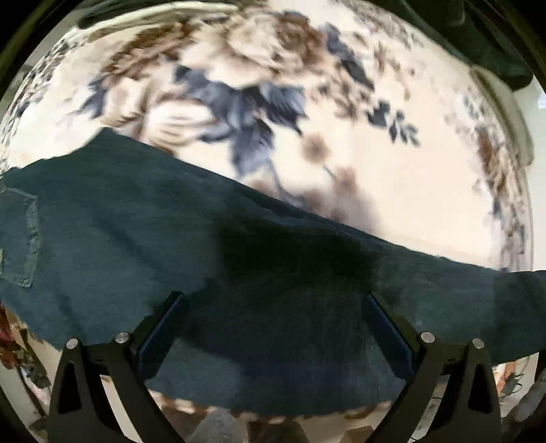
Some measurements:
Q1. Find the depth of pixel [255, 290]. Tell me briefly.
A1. Around 5.5 inches.

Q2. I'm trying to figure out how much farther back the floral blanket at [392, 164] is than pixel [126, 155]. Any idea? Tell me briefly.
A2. The gap is 1.3 inches.

